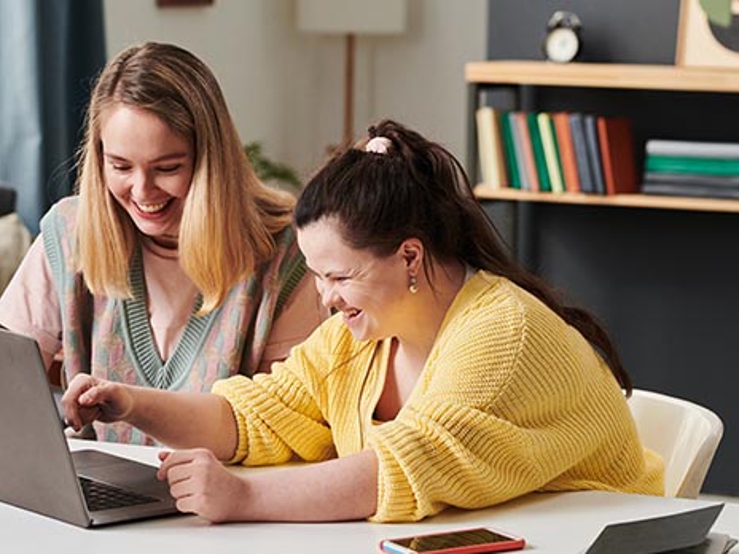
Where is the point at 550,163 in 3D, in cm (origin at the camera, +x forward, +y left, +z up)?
(441, -45, 28)

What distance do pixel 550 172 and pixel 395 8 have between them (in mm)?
1867

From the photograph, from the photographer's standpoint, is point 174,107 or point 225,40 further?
point 225,40

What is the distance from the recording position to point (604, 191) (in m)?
4.39

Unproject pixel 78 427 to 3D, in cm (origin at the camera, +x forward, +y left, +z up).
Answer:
(213, 35, -18)

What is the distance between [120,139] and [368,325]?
570 mm

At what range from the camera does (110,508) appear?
6.32 ft

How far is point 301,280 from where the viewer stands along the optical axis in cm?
254

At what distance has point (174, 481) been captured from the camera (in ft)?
6.29

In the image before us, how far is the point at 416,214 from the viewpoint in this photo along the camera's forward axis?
2043mm

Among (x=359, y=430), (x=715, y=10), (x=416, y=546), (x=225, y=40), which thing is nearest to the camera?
(x=416, y=546)

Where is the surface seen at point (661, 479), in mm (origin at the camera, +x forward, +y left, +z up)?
(2195, -360, -250)

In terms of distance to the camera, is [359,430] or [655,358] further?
[655,358]

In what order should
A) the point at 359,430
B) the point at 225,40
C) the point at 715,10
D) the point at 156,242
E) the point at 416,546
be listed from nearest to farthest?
the point at 416,546, the point at 359,430, the point at 156,242, the point at 715,10, the point at 225,40

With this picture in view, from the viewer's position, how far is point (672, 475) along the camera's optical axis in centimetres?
231

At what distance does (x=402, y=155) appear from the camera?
6.77ft

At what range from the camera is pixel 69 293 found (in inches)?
99.4

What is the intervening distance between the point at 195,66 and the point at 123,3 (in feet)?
9.53

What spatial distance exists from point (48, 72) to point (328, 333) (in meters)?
2.70

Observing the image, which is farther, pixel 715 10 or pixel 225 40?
pixel 225 40

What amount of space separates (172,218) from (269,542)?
76 cm

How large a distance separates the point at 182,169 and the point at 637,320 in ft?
7.89

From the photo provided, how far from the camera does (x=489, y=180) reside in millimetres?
4509
